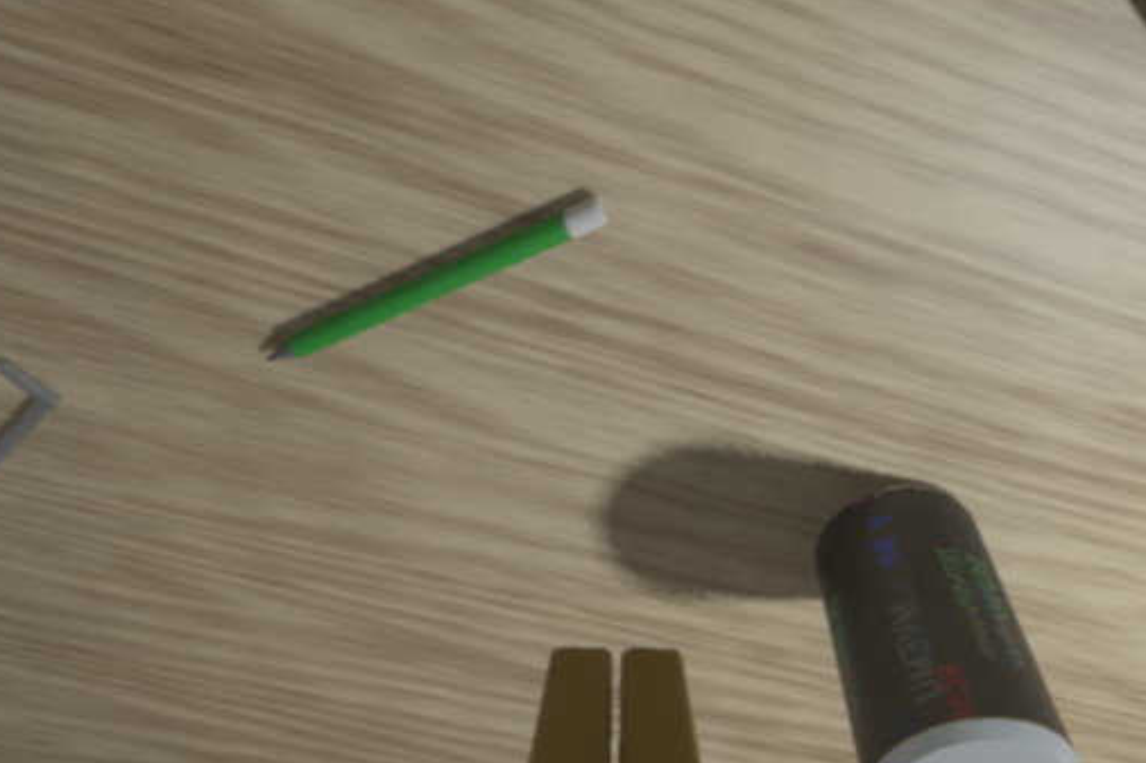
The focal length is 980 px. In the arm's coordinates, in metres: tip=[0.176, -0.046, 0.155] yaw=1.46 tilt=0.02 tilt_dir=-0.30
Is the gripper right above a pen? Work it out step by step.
Pen: at (445, 279)
Where the gripper would land: (627, 151)
Error right in the picture: about -0.060 m
Error up in the picture: about -0.041 m
Picture right, in the arm's axes = (cos(yaw), sin(yaw)) = (cos(1.46), sin(1.46)) = (0.111, 0.994)
Picture up, in the arm's axes = (-sin(yaw), cos(yaw)) = (-0.994, 0.111)
Move = error right * picture right + error up * picture up = -0.060 * (0.111, 0.994) + (-0.041) * (-0.994, 0.111) = (0.034, -0.064) m
New position = tip + move = (0.176, -0.046) + (0.034, -0.064) = (0.210, -0.110) m
Distance to move = sqrt(0.034^2 + (-0.064)^2) = 0.072 m
Lined up (within 0.02 m)? 0.072 >= 0.02, so no
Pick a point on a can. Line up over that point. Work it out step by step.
Can: at (938, 675)
Where the gripper would land: (627, 151)
Error right in the picture: about 0.101 m
Error up in the picture: about -0.130 m
Picture right, in the arm's axes = (cos(yaw), sin(yaw)) = (cos(1.46), sin(1.46)) = (0.111, 0.994)
Picture up, in the arm's axes = (-sin(yaw), cos(yaw)) = (-0.994, 0.111)
Move = error right * picture right + error up * picture up = 0.101 * (0.111, 0.994) + (-0.130) * (-0.994, 0.111) = (0.140, 0.086) m
New position = tip + move = (0.176, -0.046) + (0.140, 0.086) = (0.316, 0.040) m
Distance to move = sqrt(0.140^2 + 0.086^2) = 0.164 m
Lined up before moving (within 0.02 m)? 0.164 >= 0.02, so no
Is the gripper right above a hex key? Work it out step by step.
Hex key: at (23, 424)
Where the gripper would land: (627, 151)
Error right in the picture: about -0.225 m
Error up in the picture: about -0.106 m
Picture right, in the arm's axes = (cos(yaw), sin(yaw)) = (cos(1.46), sin(1.46)) = (0.111, 0.994)
Picture up, in the arm's axes = (-sin(yaw), cos(yaw)) = (-0.994, 0.111)
Move = error right * picture right + error up * picture up = -0.225 * (0.111, 0.994) + (-0.106) * (-0.994, 0.111) = (0.080, -0.235) m
New position = tip + move = (0.176, -0.046) + (0.080, -0.235) = (0.256, -0.281) m
Distance to move = sqrt(0.080^2 + (-0.235)^2) = 0.248 m
Lined up (within 0.02 m)? 0.248 >= 0.02, so no
